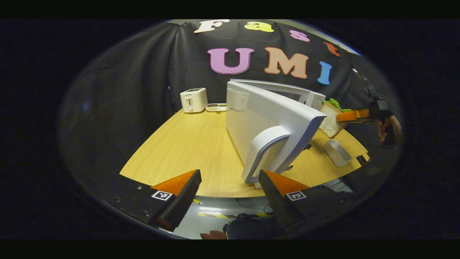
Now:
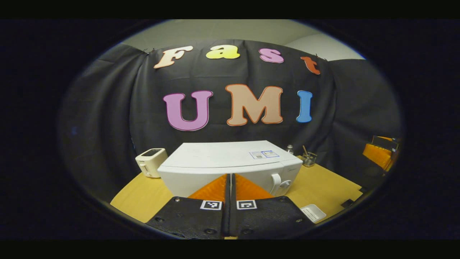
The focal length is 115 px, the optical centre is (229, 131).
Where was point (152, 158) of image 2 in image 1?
[198, 92]
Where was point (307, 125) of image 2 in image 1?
[325, 86]
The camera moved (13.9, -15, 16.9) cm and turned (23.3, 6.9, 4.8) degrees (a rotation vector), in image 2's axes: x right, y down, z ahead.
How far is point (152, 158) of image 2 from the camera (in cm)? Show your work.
Match in image 1: (198, 92)
Lens distortion: too large to triangulate
Depth by eye ≈ 47.7 cm
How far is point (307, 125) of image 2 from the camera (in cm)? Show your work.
Match in image 1: (325, 86)
Lens distortion: too large to triangulate
Depth by eye ≈ 67.2 cm
